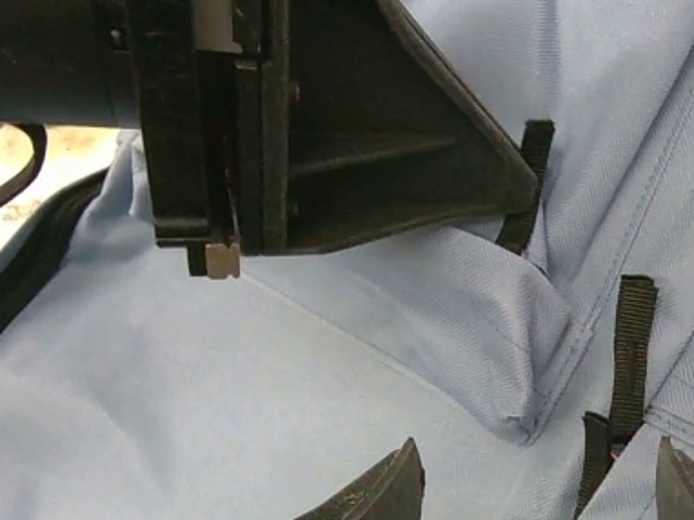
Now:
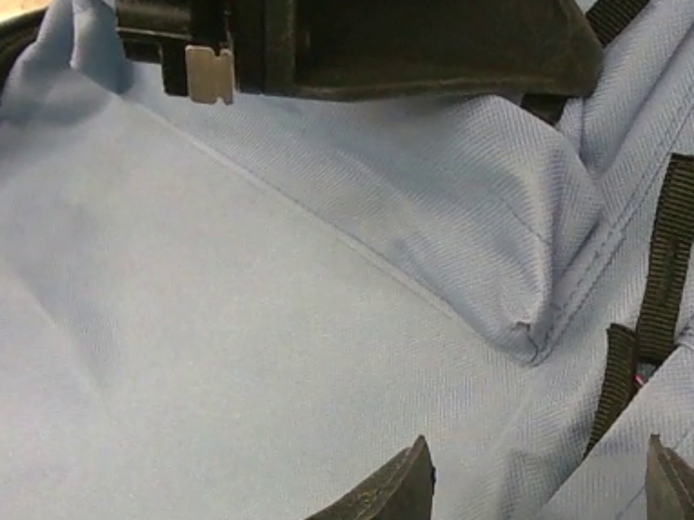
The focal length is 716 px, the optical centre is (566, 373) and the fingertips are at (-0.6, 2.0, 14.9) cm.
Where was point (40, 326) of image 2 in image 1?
[110, 435]
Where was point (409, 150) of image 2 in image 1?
[408, 274]
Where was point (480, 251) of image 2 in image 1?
[474, 357]
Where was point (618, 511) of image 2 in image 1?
out of view
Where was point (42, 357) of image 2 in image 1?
[112, 462]
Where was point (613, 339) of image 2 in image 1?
[588, 425]
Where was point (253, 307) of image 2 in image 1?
[291, 408]
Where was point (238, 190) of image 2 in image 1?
[271, 308]
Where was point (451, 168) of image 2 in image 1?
[443, 291]
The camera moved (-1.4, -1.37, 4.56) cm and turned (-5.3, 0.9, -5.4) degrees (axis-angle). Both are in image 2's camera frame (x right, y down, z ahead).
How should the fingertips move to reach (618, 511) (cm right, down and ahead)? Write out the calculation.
In image 1: out of view, so can't triangulate
Depth by eye ≈ 16.1 cm
Right of the camera = (x − centre x) × depth / focal length = (618 − 566) × 16.1 / 716 = 1.2 cm
Down from the camera = (y − centre y) × depth / focal length = (511 − 373) × 16.1 / 716 = 3.1 cm
Offset = (right, down, depth) − fingertips = (1.2, 3.1, 16.1) − (-0.6, 2.0, 14.9) = (1.8, 1.1, 1.2) cm
Would closing now pinch that exact spot? maybe
